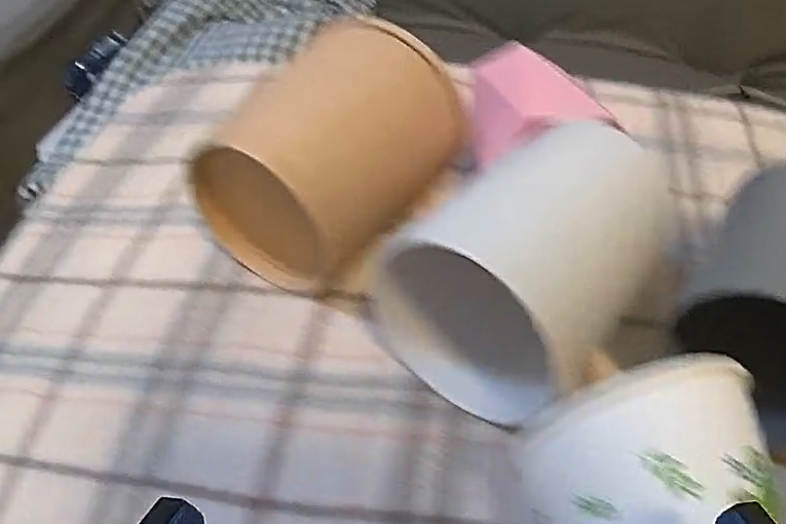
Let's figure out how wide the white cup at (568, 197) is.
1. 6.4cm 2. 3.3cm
1. 6.4cm
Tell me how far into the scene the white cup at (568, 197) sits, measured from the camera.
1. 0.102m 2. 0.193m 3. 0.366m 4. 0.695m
2. 0.193m
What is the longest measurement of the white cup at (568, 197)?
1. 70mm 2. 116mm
2. 116mm
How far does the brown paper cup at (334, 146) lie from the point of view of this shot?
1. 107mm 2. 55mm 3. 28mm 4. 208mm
4. 208mm
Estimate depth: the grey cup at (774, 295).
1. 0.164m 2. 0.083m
1. 0.164m
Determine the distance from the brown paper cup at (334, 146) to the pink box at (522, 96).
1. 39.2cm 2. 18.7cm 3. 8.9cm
3. 8.9cm
